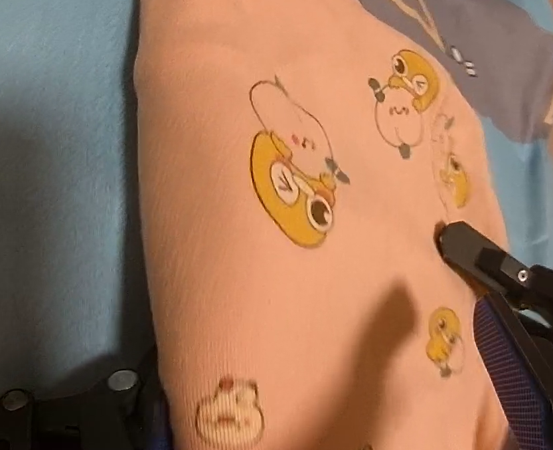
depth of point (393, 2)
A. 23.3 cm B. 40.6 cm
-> A
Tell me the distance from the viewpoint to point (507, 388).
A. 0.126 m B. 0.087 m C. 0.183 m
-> B
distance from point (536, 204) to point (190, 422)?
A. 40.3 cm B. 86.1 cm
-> A
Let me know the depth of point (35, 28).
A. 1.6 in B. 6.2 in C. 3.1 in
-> C
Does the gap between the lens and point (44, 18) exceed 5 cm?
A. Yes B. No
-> A
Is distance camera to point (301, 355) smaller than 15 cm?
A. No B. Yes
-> B
